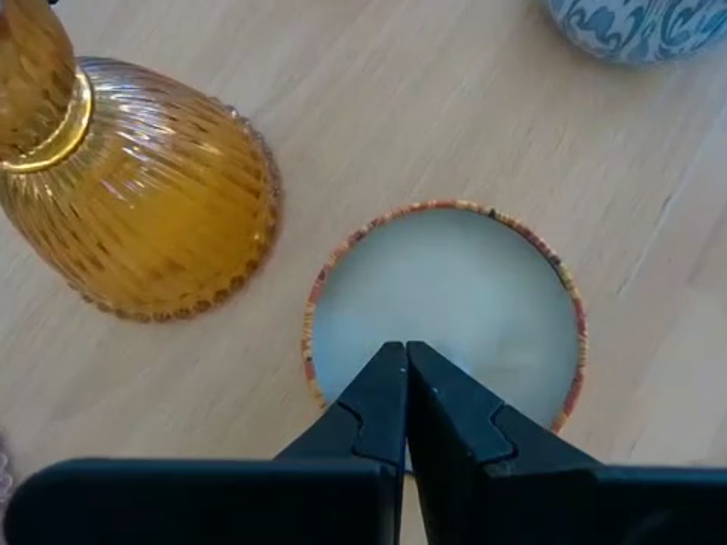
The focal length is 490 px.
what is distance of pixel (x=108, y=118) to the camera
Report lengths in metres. 0.097
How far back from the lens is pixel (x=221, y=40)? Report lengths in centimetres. 15.1
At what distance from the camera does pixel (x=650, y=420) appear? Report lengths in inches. 10.6
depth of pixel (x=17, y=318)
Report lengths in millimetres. 139
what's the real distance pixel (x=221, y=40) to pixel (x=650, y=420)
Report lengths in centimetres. 28.0
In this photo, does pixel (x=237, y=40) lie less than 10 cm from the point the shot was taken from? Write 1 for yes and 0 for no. 0
